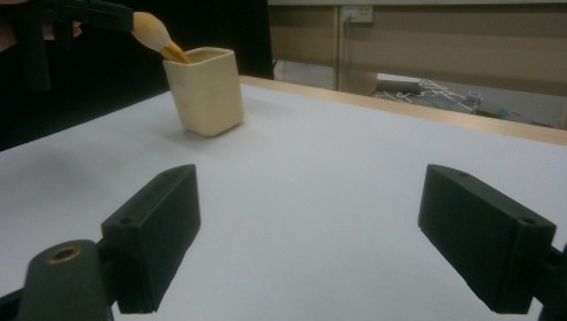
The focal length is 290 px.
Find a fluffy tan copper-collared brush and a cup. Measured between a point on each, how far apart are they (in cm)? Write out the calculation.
Fluffy tan copper-collared brush: at (150, 34), depth: about 34.8 cm
Cup: at (203, 82), depth: about 37.6 cm
Gap in the image plane: about 7.7 cm
Depth gap = 37.6 - 34.8 = 2.8 cm
Straight-line distance = sqrt(gap in the image plane^2 + depth gap^2) = sqrt(7.7^2 + 2.8^2) = 8.2 cm
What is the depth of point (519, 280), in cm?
6.9
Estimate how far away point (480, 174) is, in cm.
31.2
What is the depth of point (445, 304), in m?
0.199
